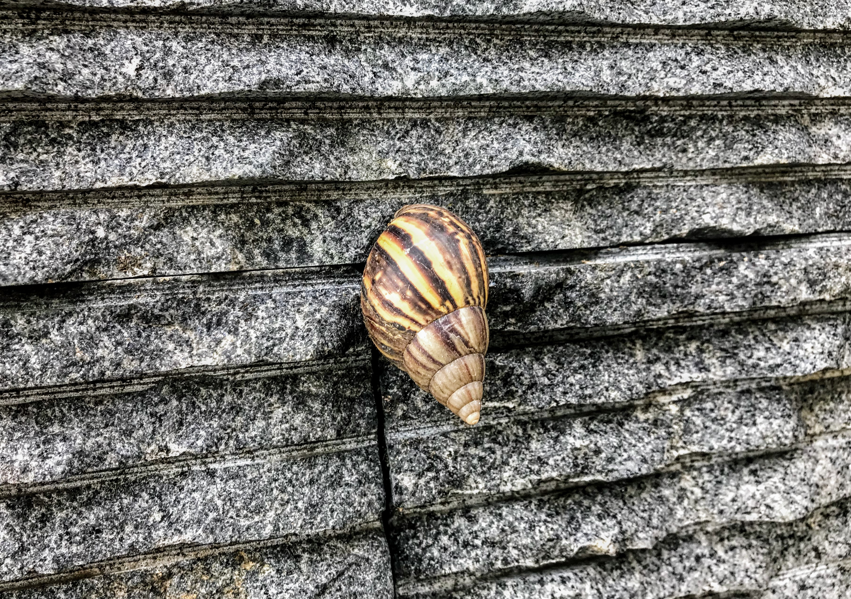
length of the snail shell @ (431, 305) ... 0.073 m
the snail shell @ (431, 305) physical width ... 0.041 m
